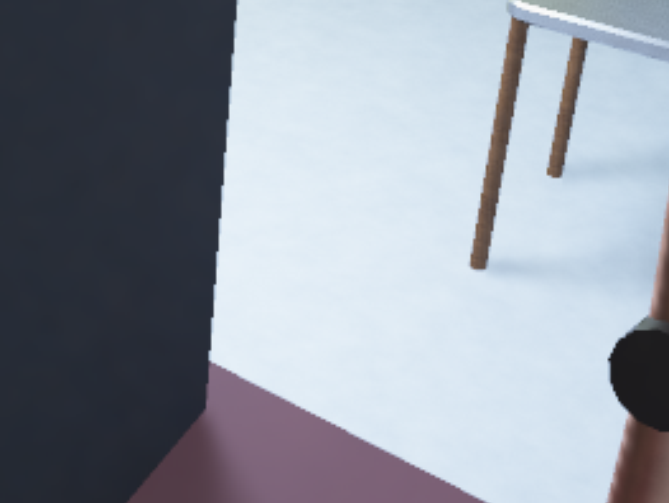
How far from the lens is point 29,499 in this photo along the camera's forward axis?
33.90 inches

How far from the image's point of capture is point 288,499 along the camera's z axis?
3.329 ft

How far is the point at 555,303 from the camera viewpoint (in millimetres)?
2612

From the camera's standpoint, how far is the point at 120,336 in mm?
916

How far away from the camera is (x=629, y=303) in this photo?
263.5 centimetres

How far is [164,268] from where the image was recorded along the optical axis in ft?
3.108

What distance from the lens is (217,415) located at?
1080mm

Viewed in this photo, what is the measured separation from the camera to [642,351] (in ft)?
2.649

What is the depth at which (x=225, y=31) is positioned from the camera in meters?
0.934
